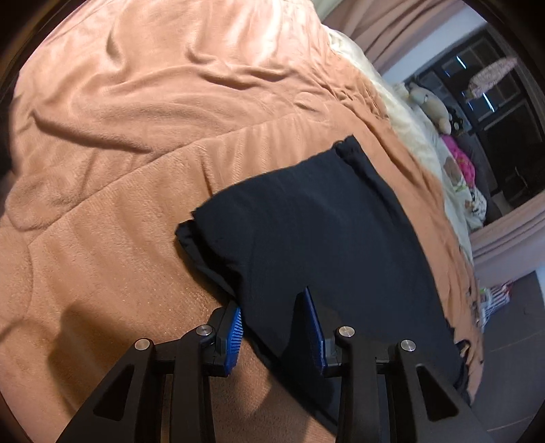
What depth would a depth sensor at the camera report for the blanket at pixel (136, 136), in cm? 10.4
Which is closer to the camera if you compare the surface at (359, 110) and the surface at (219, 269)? surface at (219, 269)
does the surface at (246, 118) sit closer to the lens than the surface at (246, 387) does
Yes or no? no
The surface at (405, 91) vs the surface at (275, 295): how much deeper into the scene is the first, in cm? 71.7
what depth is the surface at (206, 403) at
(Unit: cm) 4.4
